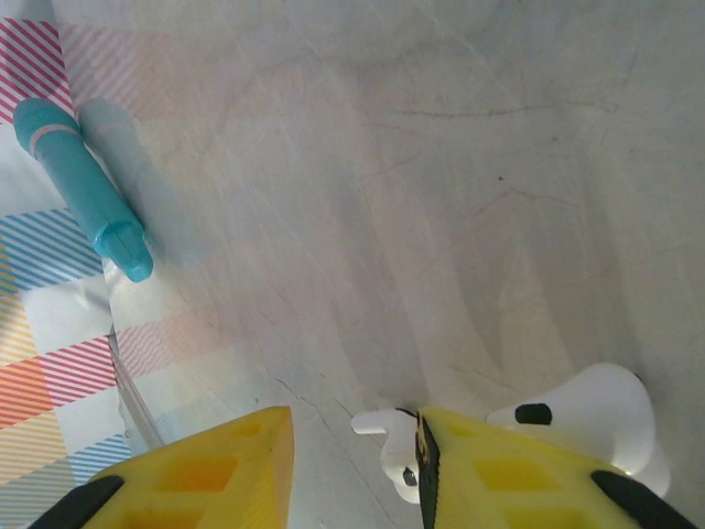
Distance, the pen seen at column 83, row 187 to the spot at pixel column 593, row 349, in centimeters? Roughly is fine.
~32 centimeters
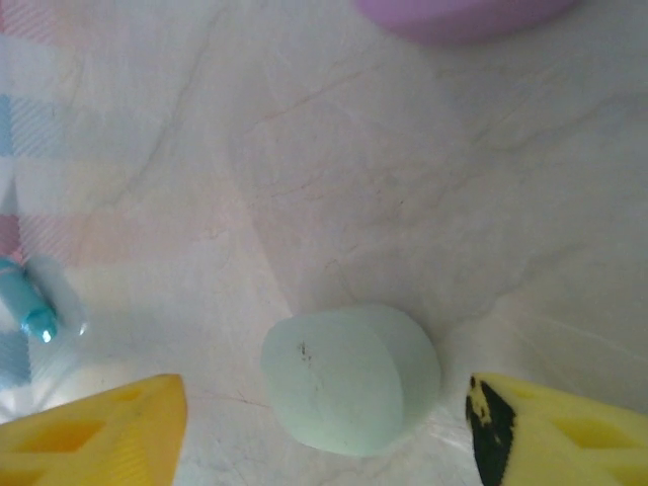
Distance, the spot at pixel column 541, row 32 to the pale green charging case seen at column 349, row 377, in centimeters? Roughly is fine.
~10 centimeters
